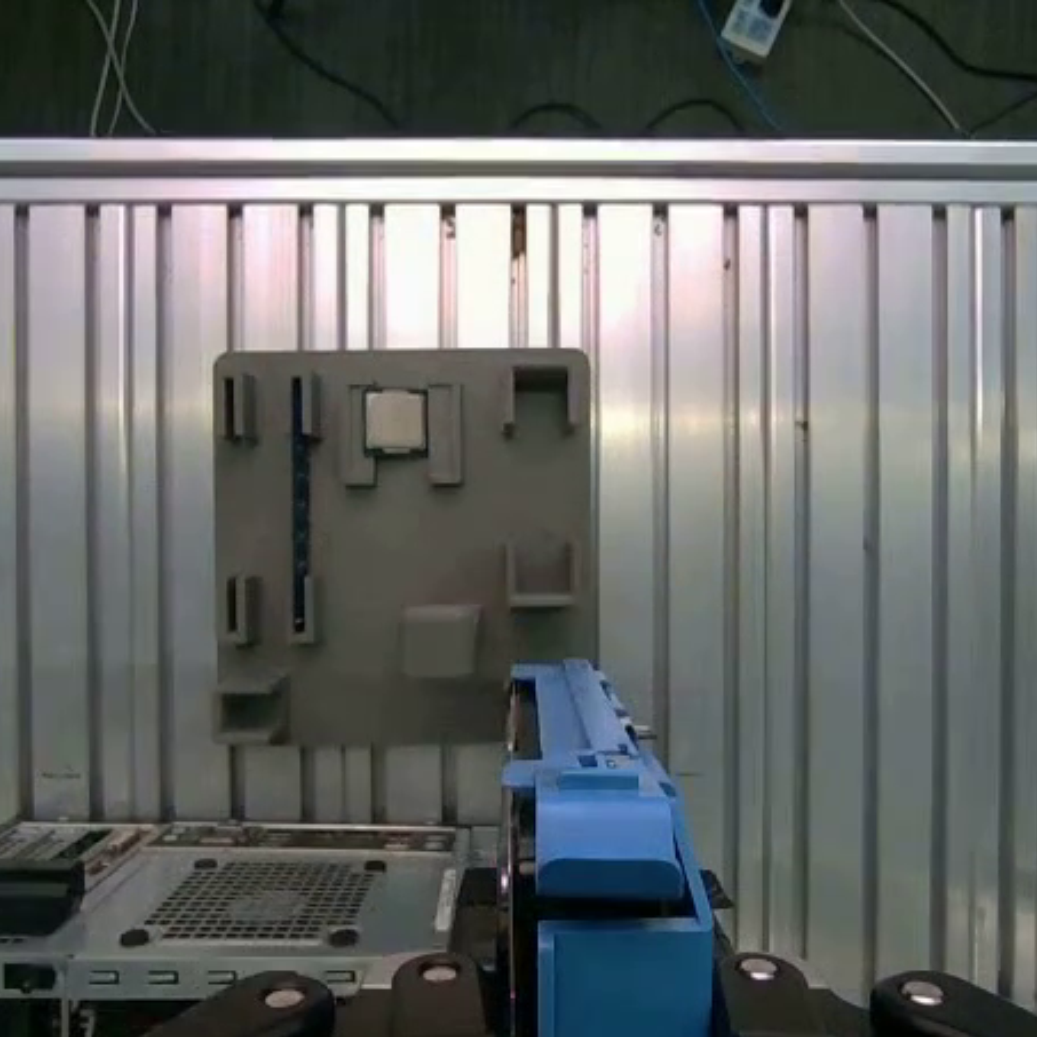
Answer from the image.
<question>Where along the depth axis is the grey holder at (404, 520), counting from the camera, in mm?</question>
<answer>503 mm.</answer>
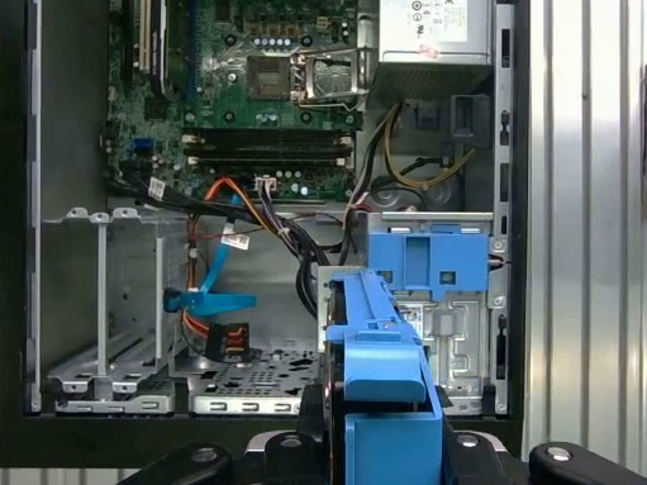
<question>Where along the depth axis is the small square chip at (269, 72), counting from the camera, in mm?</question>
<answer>489 mm.</answer>
